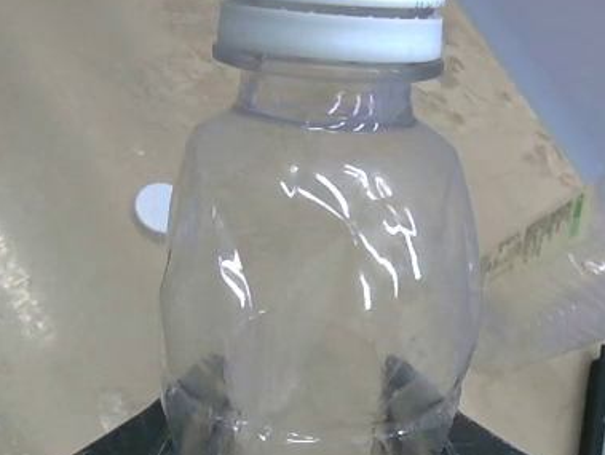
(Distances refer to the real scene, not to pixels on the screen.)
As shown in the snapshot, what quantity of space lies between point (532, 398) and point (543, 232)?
17.4 cm

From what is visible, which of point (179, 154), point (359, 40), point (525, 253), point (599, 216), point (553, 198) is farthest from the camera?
point (553, 198)

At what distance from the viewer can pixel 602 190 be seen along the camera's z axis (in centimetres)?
38.2

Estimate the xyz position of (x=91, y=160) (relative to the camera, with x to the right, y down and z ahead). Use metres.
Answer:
(-0.146, -0.046, 0.446)

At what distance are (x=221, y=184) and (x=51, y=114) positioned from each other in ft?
1.33

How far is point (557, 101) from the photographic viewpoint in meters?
0.67

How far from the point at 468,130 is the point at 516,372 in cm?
23.9

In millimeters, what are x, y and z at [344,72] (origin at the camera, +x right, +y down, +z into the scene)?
(5, -20, 83)

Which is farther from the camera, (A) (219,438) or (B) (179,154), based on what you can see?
(B) (179,154)

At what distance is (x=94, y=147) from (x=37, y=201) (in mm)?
59

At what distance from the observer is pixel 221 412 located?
0.09m

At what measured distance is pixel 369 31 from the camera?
3.14 inches

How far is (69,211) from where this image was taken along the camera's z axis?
1.388 feet

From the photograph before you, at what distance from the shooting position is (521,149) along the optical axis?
0.64 meters

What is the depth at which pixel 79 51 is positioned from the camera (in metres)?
0.48

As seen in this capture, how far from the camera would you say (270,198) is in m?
0.09

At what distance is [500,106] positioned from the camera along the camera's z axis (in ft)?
2.14

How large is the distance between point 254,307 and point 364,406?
20 mm

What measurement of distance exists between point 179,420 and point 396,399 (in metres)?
0.04

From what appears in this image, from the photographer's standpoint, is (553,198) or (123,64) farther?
(553,198)

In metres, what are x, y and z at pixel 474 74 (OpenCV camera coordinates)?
(0.176, -0.155, 0.658)

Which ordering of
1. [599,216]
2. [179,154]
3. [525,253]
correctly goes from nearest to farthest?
1. [599,216]
2. [525,253]
3. [179,154]

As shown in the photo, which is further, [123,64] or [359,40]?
[123,64]
